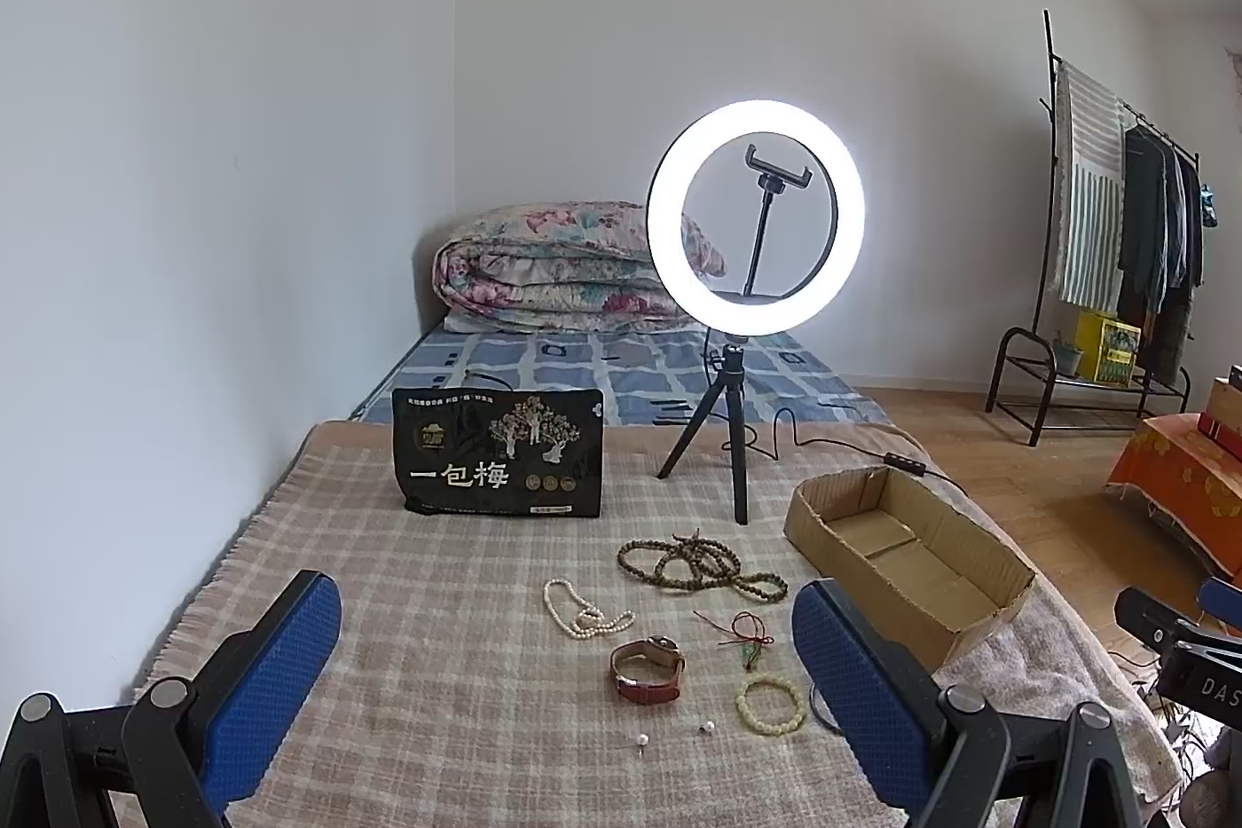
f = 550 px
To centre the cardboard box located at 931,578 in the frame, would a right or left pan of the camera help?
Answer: right
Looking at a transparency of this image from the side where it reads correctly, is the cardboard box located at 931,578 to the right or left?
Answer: right
